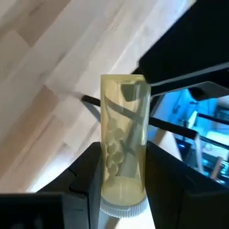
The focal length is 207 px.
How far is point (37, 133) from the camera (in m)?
0.288
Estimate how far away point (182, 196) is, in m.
0.058
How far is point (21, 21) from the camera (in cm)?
22.4
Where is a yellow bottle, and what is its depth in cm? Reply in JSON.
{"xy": [123, 136], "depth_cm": 10.1}
